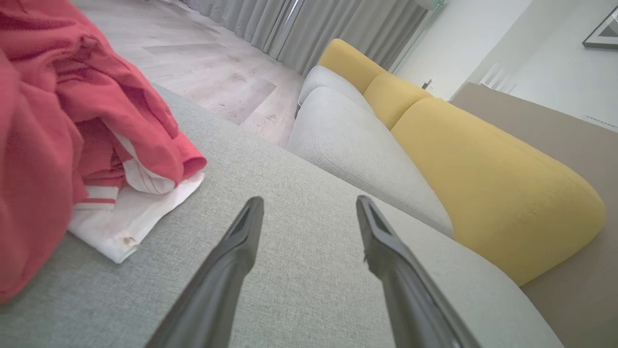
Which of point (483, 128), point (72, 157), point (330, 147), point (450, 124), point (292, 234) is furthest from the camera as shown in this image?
point (450, 124)

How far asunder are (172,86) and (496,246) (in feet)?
4.974

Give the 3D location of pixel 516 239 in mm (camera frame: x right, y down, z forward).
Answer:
(618, 166, 682)

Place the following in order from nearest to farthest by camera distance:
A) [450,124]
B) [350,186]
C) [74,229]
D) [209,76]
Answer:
[74,229] < [350,186] < [450,124] < [209,76]

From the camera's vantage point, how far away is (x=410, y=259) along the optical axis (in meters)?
0.072

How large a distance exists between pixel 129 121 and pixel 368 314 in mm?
257

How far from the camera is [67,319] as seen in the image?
125 millimetres

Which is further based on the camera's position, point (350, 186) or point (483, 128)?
point (483, 128)

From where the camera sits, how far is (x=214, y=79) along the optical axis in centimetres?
153.6

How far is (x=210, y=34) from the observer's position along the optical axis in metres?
2.373

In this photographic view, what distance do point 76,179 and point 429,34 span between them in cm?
335.8

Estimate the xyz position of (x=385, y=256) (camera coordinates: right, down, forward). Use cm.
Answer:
(2.5, 2.4, 7.7)

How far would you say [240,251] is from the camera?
7.7 cm

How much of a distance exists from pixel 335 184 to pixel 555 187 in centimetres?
66.9

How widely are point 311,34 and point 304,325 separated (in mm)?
3635

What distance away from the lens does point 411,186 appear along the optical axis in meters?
0.744

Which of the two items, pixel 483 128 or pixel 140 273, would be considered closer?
pixel 140 273

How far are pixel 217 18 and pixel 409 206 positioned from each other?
3566mm

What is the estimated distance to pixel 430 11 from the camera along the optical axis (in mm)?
2920

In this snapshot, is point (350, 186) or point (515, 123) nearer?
point (350, 186)

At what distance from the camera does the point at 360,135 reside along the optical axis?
0.860 meters

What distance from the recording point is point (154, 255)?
17.2 centimetres

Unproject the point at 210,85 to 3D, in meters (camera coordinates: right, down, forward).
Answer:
(-0.600, -0.602, 1.423)
